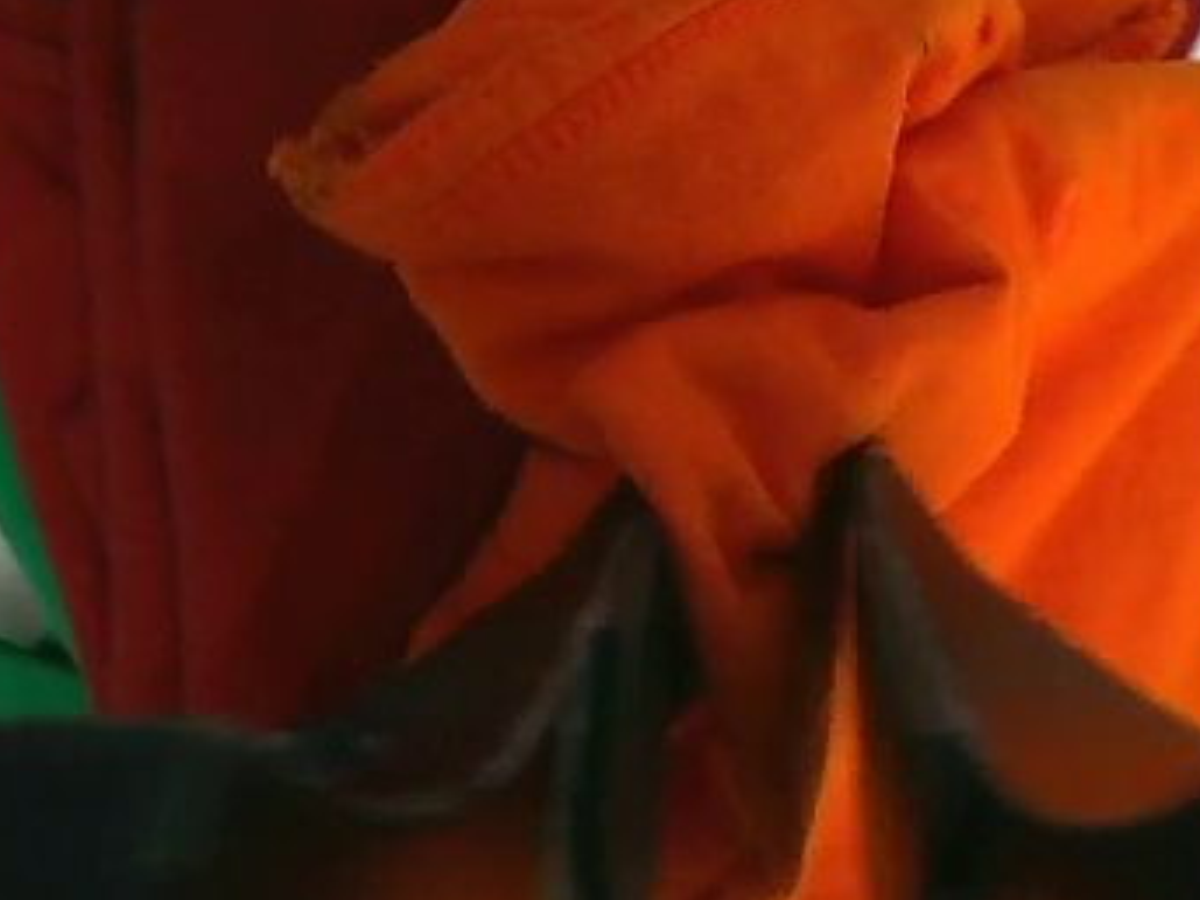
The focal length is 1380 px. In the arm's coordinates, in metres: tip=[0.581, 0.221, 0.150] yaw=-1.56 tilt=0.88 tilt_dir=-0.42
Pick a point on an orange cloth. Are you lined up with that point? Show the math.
Orange cloth: pixel (750, 215)
Where the gripper would land, going straight down: (749, 443)
Offset right in the image ≈ -0.008 m
Offset up in the image ≈ 0.026 m
Image right, in the arm's axes = (cos(yaw), sin(yaw)) = (cos(-1.56), sin(-1.56)) = (0.011, -1.000)
Image up, in the arm's axes = (-sin(yaw), cos(yaw)) = (1.000, 0.011)
Move = offset right × image right + offset up × image up = -0.008 × (0.011, -1.000) + 0.026 × (1.000, 0.011) = (0.026, 0.008) m
New position = tip + move = (0.581, 0.221) + (0.026, 0.008) = (0.607, 0.229) m
Length of the move = √(0.026² + 0.008²) = 0.027 m
Lined up (within 0.02 m)? 0.027 ≥ 0.02, so no
